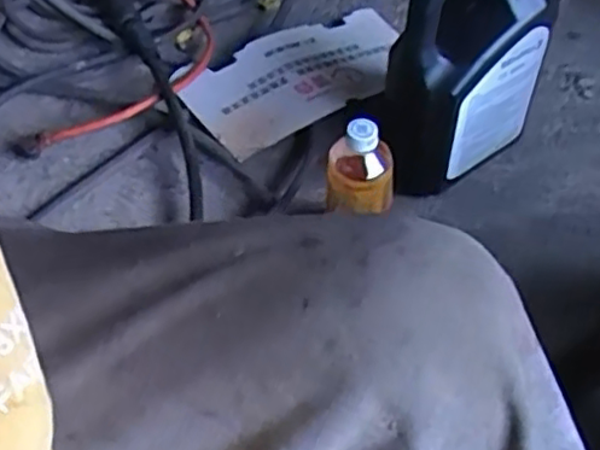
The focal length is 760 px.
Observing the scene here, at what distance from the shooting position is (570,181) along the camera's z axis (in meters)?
0.990

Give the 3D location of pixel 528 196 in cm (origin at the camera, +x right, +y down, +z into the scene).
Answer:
(30.4, -3.9, 99.8)

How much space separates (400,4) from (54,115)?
589 mm

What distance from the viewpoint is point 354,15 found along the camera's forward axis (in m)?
1.219

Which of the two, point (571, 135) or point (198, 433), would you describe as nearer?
point (198, 433)

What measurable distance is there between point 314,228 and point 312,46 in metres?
0.853

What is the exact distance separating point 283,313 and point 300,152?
2.359 ft

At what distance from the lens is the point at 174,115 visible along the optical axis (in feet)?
3.293

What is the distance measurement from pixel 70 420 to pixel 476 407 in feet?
0.561

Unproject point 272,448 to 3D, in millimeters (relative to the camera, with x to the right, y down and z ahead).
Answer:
(-11, 88, 304)

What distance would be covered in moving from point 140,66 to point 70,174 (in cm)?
18.5

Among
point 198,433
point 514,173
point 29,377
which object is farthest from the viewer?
point 514,173

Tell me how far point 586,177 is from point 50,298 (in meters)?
0.818

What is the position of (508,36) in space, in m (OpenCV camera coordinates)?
(0.222, -0.201, 0.791)

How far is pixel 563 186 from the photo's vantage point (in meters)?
0.995

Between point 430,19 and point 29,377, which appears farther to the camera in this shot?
point 430,19

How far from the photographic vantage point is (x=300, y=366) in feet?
0.966

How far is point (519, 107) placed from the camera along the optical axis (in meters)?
0.887

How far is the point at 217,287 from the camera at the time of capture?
0.307 meters

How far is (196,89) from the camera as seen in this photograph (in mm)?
1059

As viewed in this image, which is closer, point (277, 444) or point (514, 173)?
point (277, 444)

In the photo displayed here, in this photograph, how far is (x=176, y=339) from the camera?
310mm

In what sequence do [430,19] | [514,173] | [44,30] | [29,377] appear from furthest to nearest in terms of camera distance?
1. [44,30]
2. [514,173]
3. [430,19]
4. [29,377]
